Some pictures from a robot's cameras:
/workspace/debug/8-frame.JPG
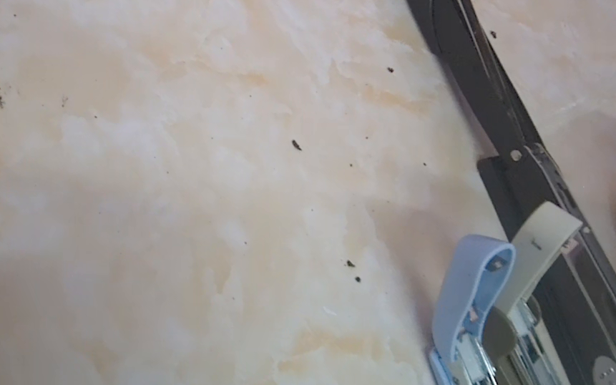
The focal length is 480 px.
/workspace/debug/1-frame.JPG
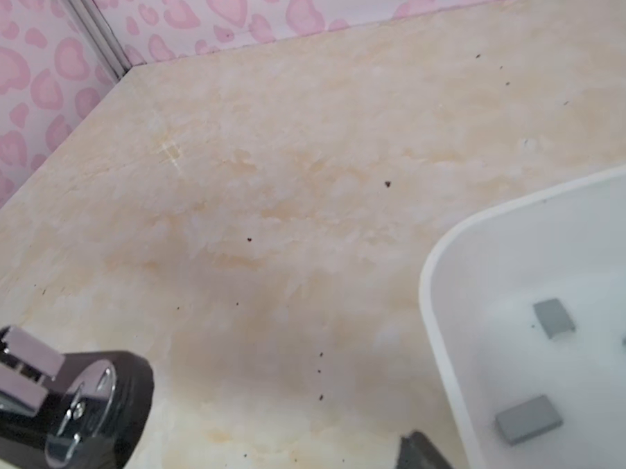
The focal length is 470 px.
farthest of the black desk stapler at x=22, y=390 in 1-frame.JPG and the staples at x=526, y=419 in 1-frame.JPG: staples
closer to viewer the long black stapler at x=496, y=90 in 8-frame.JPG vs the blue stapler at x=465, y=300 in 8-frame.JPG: blue stapler
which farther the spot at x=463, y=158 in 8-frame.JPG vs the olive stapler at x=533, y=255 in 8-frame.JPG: spot at x=463, y=158 in 8-frame.JPG
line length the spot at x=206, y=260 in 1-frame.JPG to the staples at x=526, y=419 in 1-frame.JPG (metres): 0.258
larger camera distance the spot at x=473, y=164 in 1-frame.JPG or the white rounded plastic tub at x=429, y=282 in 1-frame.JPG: spot at x=473, y=164 in 1-frame.JPG
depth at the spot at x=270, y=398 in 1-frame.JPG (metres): 0.306
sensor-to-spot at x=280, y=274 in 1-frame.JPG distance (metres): 0.367
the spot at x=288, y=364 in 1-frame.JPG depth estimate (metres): 0.317
